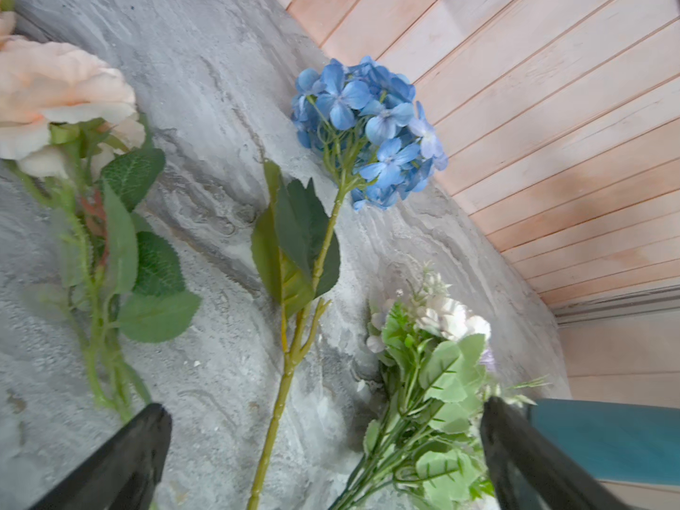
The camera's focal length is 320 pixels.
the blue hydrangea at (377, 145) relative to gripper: 47 mm right, then 34 mm up, then 197 mm forward
